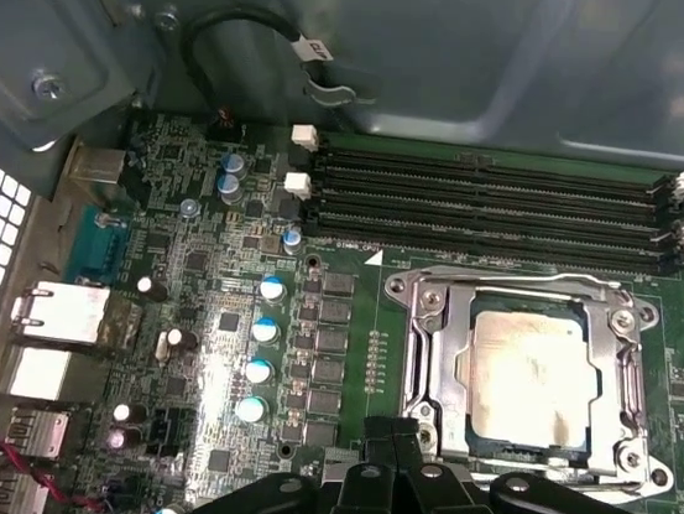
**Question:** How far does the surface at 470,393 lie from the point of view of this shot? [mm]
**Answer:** Somewhere near 164 millimetres.

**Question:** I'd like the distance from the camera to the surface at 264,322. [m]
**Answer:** It's 0.168 metres away.

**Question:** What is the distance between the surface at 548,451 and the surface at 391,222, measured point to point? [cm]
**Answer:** roughly 9.6 centimetres

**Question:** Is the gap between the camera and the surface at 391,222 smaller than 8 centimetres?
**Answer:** no

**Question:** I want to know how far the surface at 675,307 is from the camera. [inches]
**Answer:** The surface at 675,307 sits about 7.1 inches away.

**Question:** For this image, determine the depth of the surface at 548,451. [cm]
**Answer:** The surface at 548,451 sits about 16.1 centimetres away.

